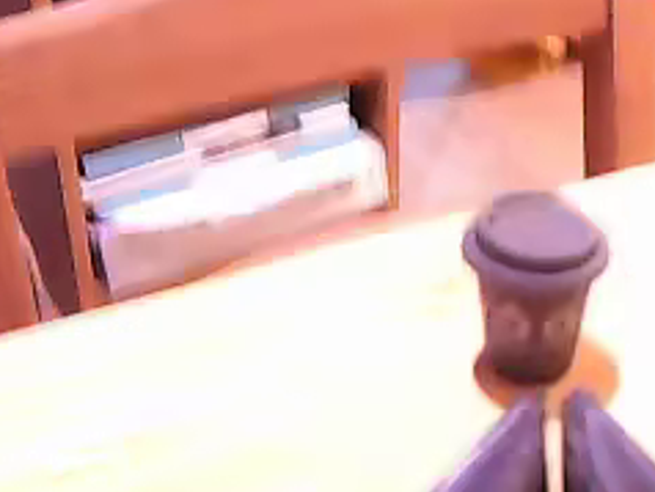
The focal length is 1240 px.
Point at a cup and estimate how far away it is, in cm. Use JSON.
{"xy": [538, 256], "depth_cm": 29.1}
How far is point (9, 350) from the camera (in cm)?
31.8
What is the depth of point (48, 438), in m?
0.292
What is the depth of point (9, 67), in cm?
45.1
